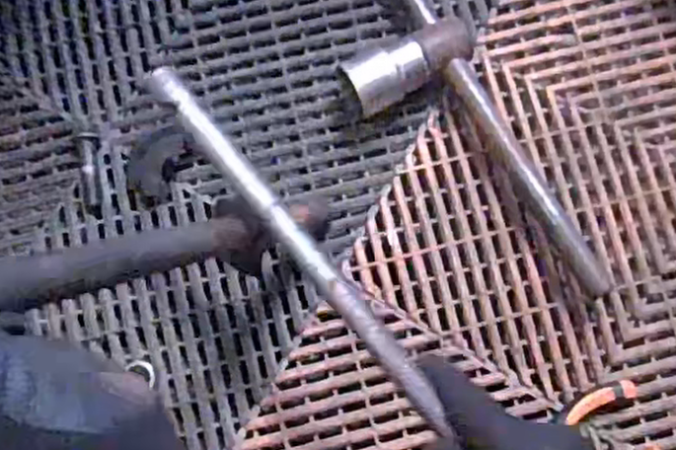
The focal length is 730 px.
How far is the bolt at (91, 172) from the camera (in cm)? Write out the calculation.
Edge pixels: (87, 131), (92, 213)
Real size ≈ 6.0 cm
Size in the image = √((92 − 87)² + (213 − 131)²) = 82 px
Distance = focal length × real size / size in the image = 730 × 6.0 / 82 = 53.4 cm
